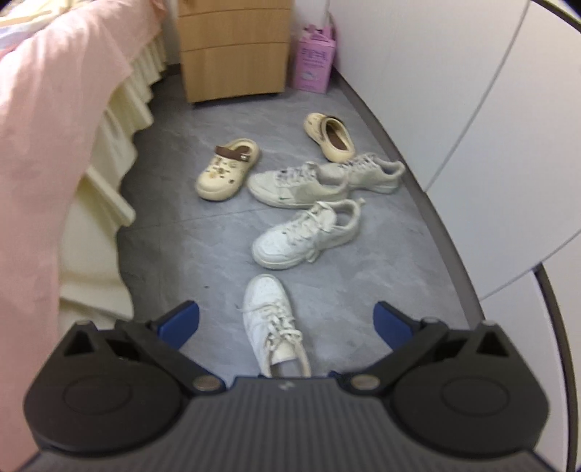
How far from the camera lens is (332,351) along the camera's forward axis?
567 millimetres

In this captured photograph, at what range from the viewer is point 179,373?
0.210ft

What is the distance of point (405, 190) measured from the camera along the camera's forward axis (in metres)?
0.833

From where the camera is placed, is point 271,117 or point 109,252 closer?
point 109,252

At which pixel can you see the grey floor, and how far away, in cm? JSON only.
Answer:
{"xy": [181, 254], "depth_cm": 65.4}

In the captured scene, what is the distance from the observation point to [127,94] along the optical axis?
0.516 metres

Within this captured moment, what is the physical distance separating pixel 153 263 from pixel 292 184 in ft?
1.374

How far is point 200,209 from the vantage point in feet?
2.378

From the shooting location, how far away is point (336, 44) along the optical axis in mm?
1017

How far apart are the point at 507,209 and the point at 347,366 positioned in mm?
503

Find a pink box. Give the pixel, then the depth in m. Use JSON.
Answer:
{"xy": [313, 60], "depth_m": 0.965}

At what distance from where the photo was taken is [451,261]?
67.8 centimetres

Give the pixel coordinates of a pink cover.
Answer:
(54, 127)

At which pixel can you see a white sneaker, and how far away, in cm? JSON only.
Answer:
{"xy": [270, 320], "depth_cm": 51.5}

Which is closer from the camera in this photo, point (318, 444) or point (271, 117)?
point (318, 444)

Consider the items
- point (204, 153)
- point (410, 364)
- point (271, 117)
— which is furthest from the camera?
point (271, 117)

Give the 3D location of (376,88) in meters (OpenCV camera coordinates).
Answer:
(0.323, -0.562, 0.837)

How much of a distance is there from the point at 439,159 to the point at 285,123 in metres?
0.583

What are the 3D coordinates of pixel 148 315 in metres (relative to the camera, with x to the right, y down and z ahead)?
(-0.332, 0.176, 0.562)

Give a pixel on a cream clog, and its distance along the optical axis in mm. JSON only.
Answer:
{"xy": [227, 168], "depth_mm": 718}

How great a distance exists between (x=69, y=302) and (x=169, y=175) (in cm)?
58.9

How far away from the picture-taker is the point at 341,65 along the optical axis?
1.035m
